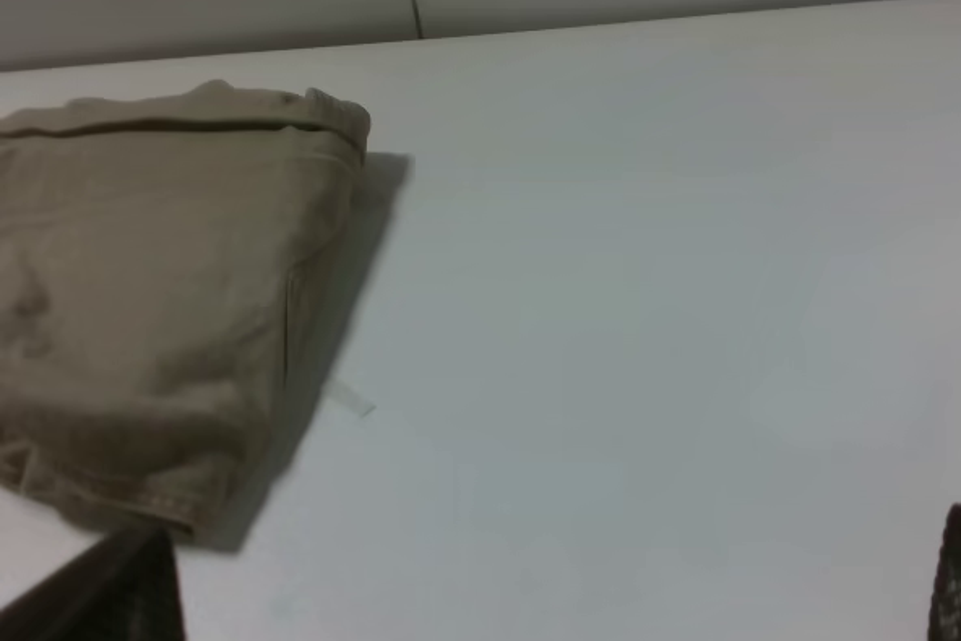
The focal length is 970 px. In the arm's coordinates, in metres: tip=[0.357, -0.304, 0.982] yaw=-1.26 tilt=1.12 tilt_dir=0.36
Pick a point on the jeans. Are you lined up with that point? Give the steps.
Jeans: at (145, 301)
Spot straight below the gripper: below the picture
Gap right in the picture ≈ -0.202 m
Gap up in the picture ≈ 0.267 m
Picture right, in the arm's axes = (cos(yaw), sin(yaw)) = (cos(-1.26), sin(-1.26)) = (0.306, -0.952)
Picture up, in the arm's axes = (-sin(yaw), cos(yaw)) = (0.952, 0.306)
Move = gap right × picture right + gap up × picture up = -0.202 × (0.306, -0.952) + 0.267 × (0.952, 0.306) = (0.192, 0.274) m
Target = tip + move = (0.357, -0.304) + (0.192, 0.274) = (0.549, -0.030) m
Distance to move = √(0.192² + 0.274²) = 0.335 m
Lined up (within 0.02 m)? 0.335 ≥ 0.02, so no
